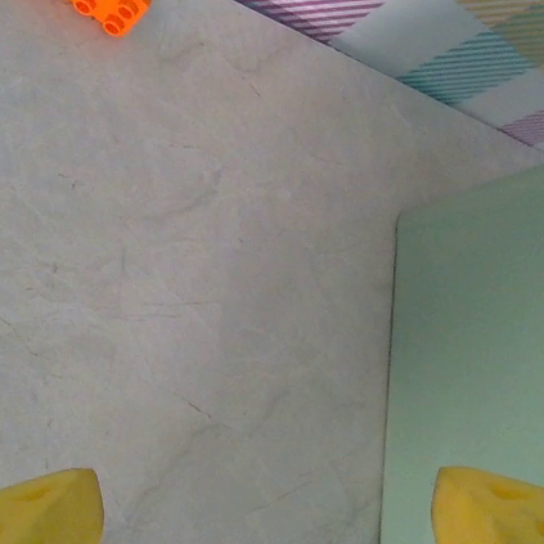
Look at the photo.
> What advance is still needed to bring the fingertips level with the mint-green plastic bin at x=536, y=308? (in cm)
20.3 centimeters.
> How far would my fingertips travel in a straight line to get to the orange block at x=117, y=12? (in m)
0.249 meters.
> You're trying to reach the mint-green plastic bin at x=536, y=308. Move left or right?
Right.
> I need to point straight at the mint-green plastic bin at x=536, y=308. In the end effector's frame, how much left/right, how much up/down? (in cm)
16.5 centimeters to the right; 6.3 centimeters down.
